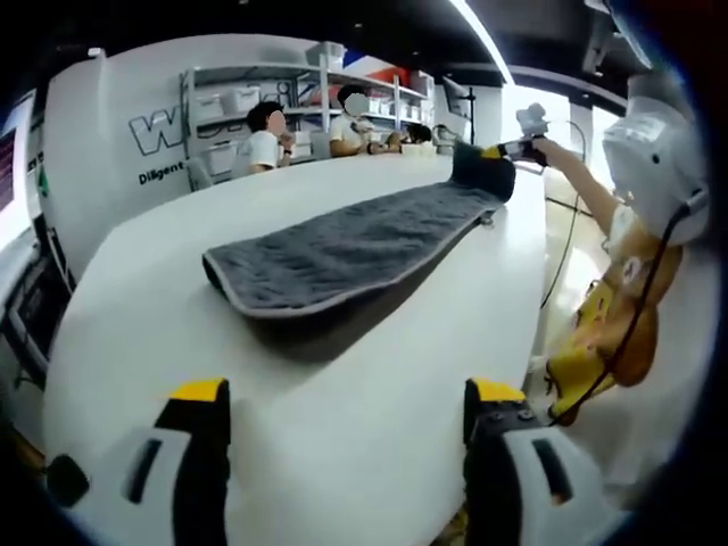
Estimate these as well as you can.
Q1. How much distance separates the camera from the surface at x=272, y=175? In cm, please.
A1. 87.4 cm

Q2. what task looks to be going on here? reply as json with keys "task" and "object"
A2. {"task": "folding or spreading out a cloth on a table", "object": "grey cloth"}

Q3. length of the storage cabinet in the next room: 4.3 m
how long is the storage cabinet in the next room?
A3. 4.3 m

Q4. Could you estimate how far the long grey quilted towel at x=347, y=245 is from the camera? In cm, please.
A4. 23.5 cm

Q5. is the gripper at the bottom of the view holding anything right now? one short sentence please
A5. no, its jaws are open and empty above the white tabletop.

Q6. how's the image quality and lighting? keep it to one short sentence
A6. it's a brightly lit but slightly soft fisheye shot with dark, curved edges.

